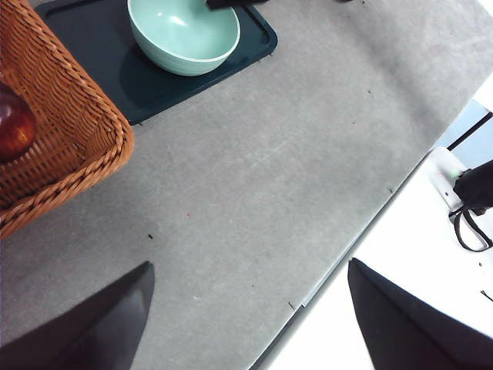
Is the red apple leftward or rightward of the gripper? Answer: Left
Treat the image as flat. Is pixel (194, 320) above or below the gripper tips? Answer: Below
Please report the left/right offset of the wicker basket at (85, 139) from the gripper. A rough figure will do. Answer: Left 154 mm
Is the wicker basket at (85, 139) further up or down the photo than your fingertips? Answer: Up
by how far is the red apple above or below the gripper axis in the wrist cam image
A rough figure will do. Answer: Up 23 mm
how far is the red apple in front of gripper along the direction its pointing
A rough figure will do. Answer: About 165 mm
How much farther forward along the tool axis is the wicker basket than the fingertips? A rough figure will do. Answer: About 212 mm
